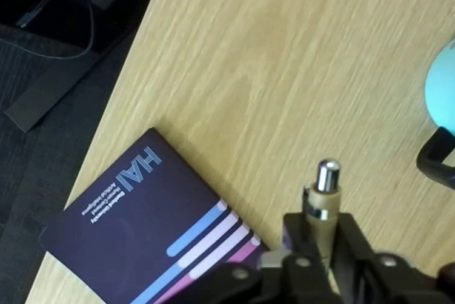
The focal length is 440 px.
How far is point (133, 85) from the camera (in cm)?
35.2
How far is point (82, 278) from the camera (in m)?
0.371
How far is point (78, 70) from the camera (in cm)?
103.4
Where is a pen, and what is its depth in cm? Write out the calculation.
Pixel: (323, 191)
Endpoints: (304, 212), (338, 214)
Apparent size = √((338 − 304)² + (214 − 212)²) = 34 px
True size ≈ 1.2 cm
Distance from the camera = focal length × true size / apparent size = 440 × 1.2 / 34 = 15.5 cm
